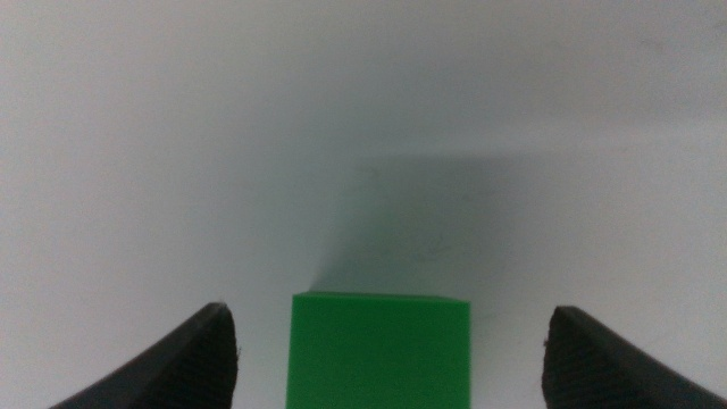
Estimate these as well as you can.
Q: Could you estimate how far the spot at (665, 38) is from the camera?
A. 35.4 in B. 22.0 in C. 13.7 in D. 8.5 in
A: D. 8.5 in
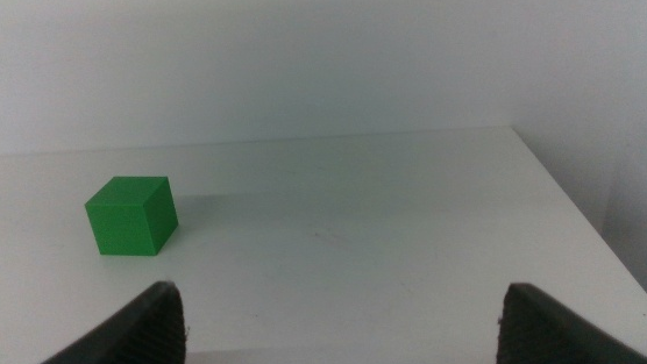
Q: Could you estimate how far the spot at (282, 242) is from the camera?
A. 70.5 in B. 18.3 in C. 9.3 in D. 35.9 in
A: B. 18.3 in
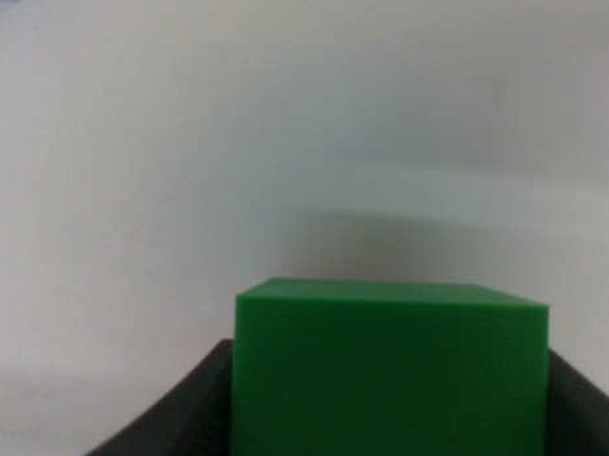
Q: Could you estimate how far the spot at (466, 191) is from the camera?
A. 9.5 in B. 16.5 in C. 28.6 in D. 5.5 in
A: A. 9.5 in
